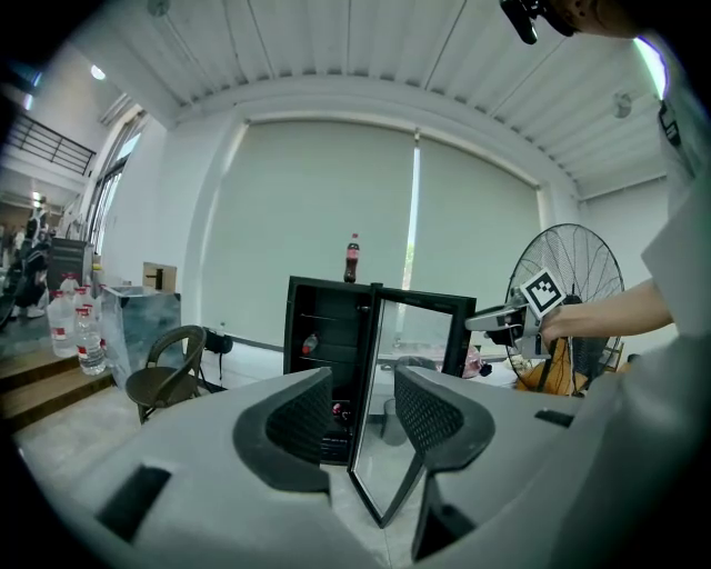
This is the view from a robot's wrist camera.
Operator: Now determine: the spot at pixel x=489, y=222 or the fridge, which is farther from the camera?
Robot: the spot at pixel x=489, y=222
